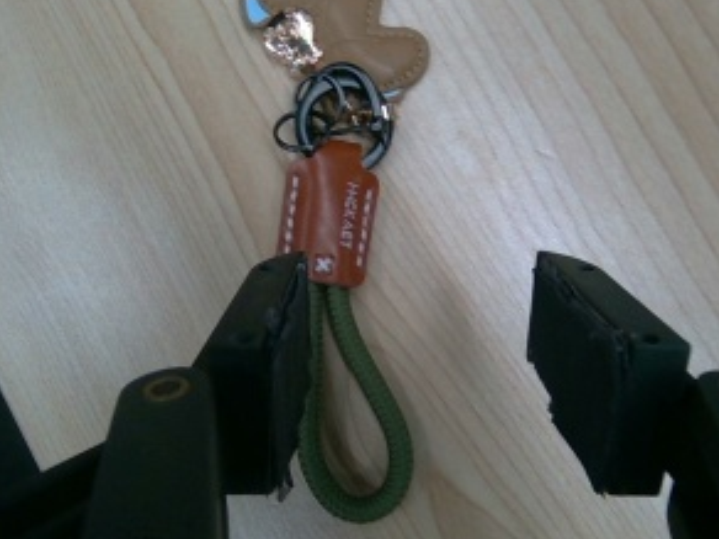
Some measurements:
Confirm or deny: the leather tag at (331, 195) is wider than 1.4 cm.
Yes.
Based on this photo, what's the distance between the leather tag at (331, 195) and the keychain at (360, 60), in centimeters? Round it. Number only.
4
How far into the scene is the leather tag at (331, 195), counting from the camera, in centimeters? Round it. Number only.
14
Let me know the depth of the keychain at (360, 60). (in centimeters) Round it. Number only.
15
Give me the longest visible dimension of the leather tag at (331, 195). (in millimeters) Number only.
38
